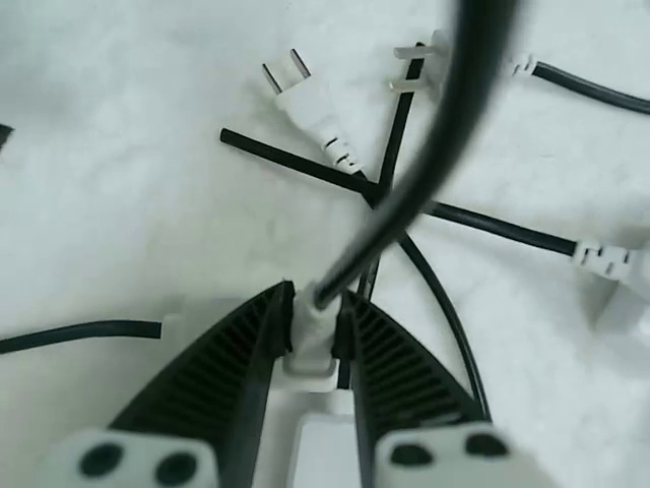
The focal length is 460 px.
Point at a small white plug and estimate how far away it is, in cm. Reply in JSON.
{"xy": [306, 101], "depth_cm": 16.2}
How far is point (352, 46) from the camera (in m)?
0.169
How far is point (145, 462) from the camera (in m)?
0.071
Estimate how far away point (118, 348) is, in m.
0.149
